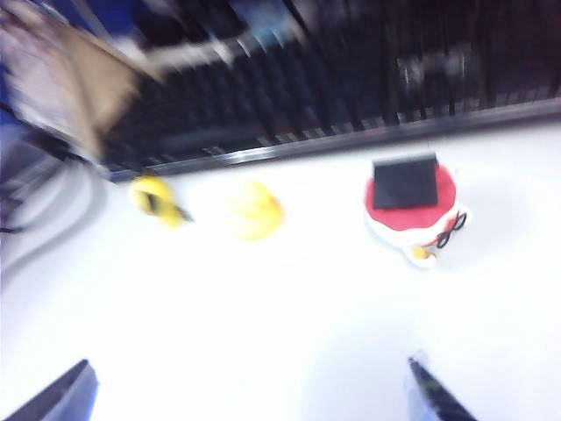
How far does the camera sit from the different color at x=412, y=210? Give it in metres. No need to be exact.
Looks like 0.22 metres.
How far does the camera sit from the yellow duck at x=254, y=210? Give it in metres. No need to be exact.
Looks like 0.28 metres.
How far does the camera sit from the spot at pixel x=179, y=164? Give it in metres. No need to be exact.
Looks like 0.37 metres.
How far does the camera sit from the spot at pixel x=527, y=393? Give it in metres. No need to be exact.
Looks like 0.19 metres.
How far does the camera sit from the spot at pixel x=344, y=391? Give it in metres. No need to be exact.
Looks like 0.22 metres.
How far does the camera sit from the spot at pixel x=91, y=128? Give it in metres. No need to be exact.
Looks like 0.42 metres.
